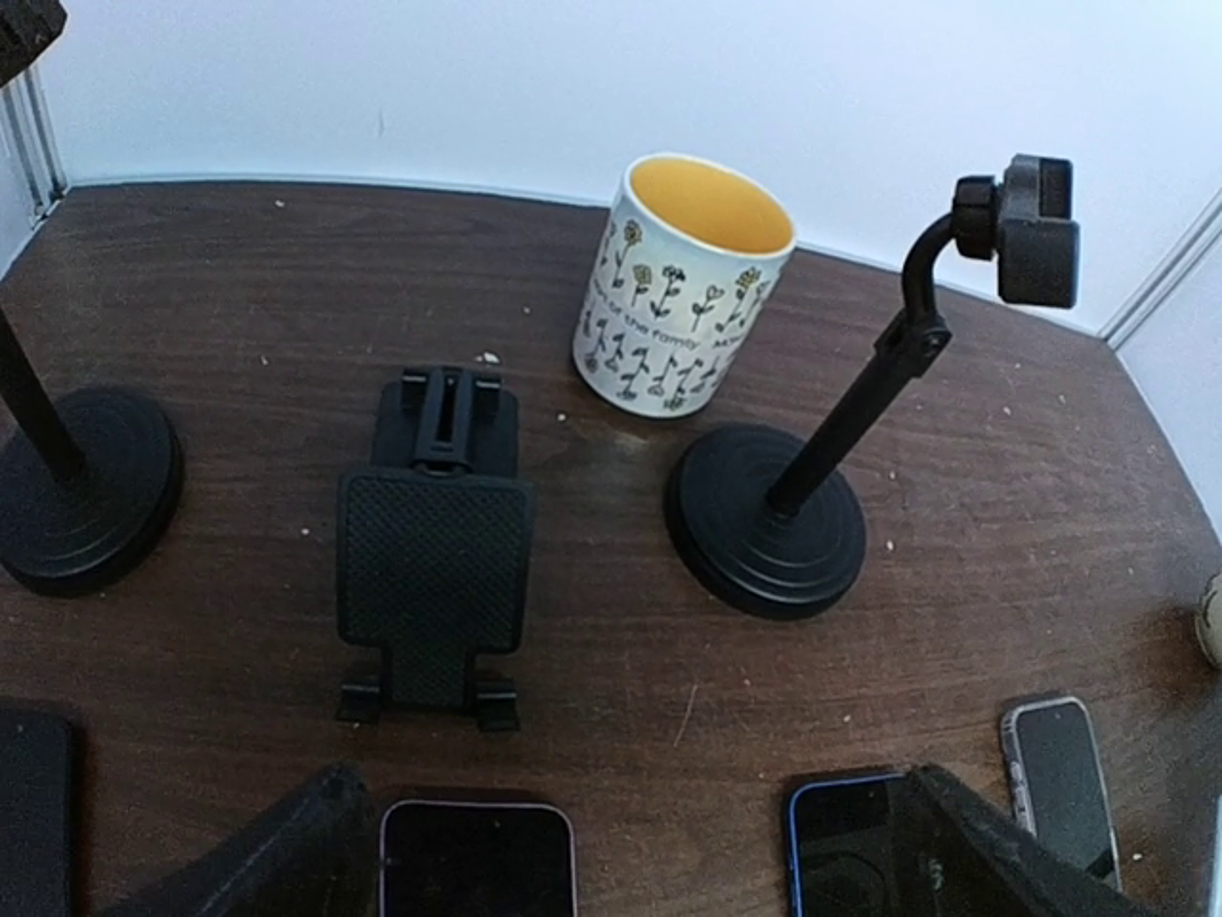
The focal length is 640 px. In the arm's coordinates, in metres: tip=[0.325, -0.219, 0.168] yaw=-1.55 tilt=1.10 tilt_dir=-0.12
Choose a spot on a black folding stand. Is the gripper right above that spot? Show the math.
Black folding stand: pixel (766, 524)
Spot straight below the gripper: (524, 858)
Gap right in the image ≈ 0.104 m
Gap up in the image ≈ 0.158 m
Image right, in the arm's axes = (cos(yaw), sin(yaw)) = (cos(-1.55), sin(-1.55)) = (0.021, -1.000)
Image up, in the arm's axes = (-sin(yaw), cos(yaw)) = (1.000, 0.021)
Move = gap right × image right + gap up × image up = 0.104 × (0.021, -1.000) + 0.158 × (1.000, 0.021) = (0.160, -0.101) m
Goal = tip + move = (0.325, -0.219) + (0.160, -0.101) = (0.485, -0.320) m
Distance to move = √(0.160² + (-0.101)²) = 0.189 m
Lined up (within 0.02 m)? 0.189 ≥ 0.02, so no
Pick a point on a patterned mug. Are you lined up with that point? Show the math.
Patterned mug: pixel (697, 243)
Spot straight below the gripper: (524, 858)
Gap right in the image ≈ 0.036 m
Gap up in the image ≈ 0.220 m
Image right, in the arm's axes = (cos(yaw), sin(yaw)) = (cos(-1.55), sin(-1.55)) = (0.021, -1.000)
Image up, in the arm's axes = (-sin(yaw), cos(yaw)) = (1.000, 0.021)
Move = gap right × image right + gap up × image up = 0.036 × (0.021, -1.000) + 0.220 × (1.000, 0.021) = (0.221, -0.031) m
Goal = tip + move = (0.325, -0.219) + (0.221, -0.031) = (0.546, -0.250) m
Distance to move = √(0.221² + (-0.031)²) = 0.223 m
Lined up (within 0.02 m)? 0.223 ≥ 0.02, so no
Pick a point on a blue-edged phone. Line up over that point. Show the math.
Blue-edged phone: pixel (837, 812)
Spot straight below the gripper: (524, 858)
Gap right in the image ≈ 0.134 m
Gap up in the image ≈ 0.020 m
Image right, in the arm's axes = (cos(yaw), sin(yaw)) = (cos(-1.55), sin(-1.55)) = (0.021, -1.000)
Image up, in the arm's axes = (-sin(yaw), cos(yaw)) = (1.000, 0.021)
Move = gap right × image right + gap up × image up = 0.134 × (0.021, -1.000) + 0.020 × (1.000, 0.021) = (0.023, -0.134) m
Goal = tip + move = (0.325, -0.219) + (0.023, -0.134) = (0.348, -0.353) m
Distance to move = √(0.023² + (-0.134)²) = 0.136 m
Lined up before moving (within 0.02 m)? 0.136 ≥ 0.02, so no
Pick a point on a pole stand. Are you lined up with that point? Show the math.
Pole stand: pixel (73, 533)
Spot straight below the gripper: (524, 858)
Gap right in the image ≈ -0.216 m
Gap up in the image ≈ 0.092 m
Image right, in the arm's axes = (cos(yaw), sin(yaw)) = (cos(-1.55), sin(-1.55)) = (0.021, -1.000)
Image up, in the arm's axes = (-sin(yaw), cos(yaw)) = (1.000, 0.021)
Move = gap right × image right + gap up × image up = -0.216 × (0.021, -1.000) + 0.092 × (1.000, 0.021) = (0.087, 0.218) m
Goal = tip + move = (0.325, -0.219) + (0.087, 0.218) = (0.412, -0.001) m
Distance to move = √(0.087² + 0.218²) = 0.235 m
Lined up (within 0.02 m)? 0.235 ≥ 0.02, so no
